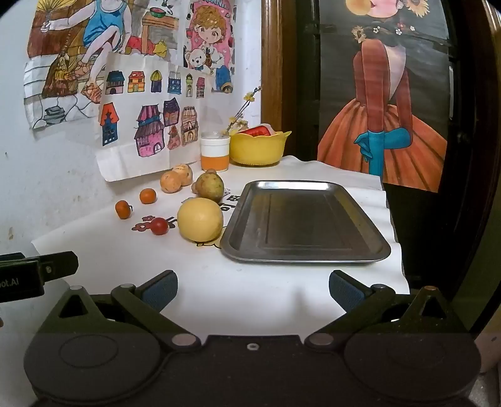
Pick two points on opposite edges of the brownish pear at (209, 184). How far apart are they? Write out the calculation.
Real size ≈ 5.3 cm
Endpoints: (196, 180), (224, 189)
Size in pixels = √((224 − 196)² + (189 − 180)²) = 29 px
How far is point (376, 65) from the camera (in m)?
0.72
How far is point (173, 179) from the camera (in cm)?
46.0
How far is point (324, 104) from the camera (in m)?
0.88
